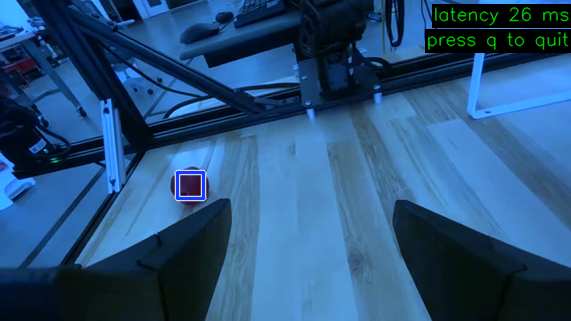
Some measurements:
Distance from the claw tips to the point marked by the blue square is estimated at 27.2 centimetres.
